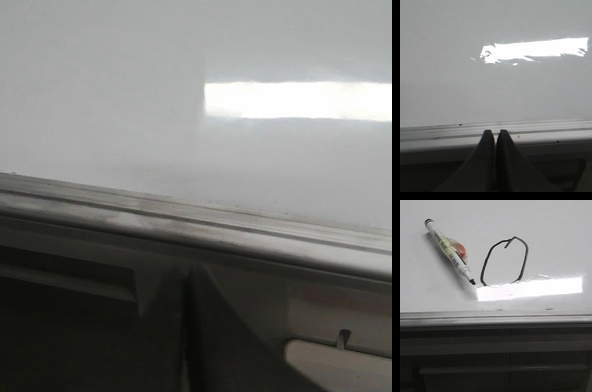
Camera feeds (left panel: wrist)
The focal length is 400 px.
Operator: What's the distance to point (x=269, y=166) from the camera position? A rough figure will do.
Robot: I'd estimate 19 cm.
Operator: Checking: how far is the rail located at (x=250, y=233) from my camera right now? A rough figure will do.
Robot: Somewhere near 18 cm.
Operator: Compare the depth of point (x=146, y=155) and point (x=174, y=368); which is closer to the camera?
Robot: Point (x=174, y=368), I think.
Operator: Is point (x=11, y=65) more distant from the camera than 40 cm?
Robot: no
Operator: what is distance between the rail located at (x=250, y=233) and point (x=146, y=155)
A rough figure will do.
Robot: 6 cm or so.
